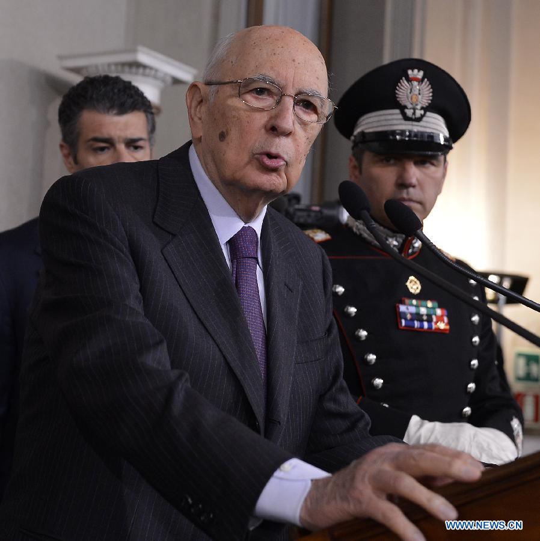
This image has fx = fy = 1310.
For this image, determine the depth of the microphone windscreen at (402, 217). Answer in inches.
69in
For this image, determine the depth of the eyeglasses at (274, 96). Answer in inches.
70in
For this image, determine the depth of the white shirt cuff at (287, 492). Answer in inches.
54in
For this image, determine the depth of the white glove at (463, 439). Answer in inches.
83in
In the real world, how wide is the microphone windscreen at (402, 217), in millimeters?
30mm
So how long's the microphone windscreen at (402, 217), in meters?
0.06m
